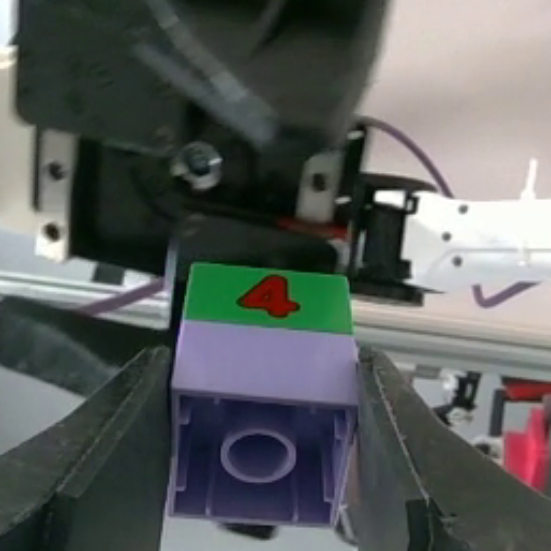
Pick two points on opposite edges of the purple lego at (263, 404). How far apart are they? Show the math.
Physical size: about 3.5 cm
Edge pixels: (253, 522), (270, 330)
Size in pixels = sqrt((270 - 253)^2 + (522 - 330)^2) = 193 px
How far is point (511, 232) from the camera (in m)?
0.534
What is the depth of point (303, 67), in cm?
16.3
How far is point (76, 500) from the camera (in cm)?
8.0
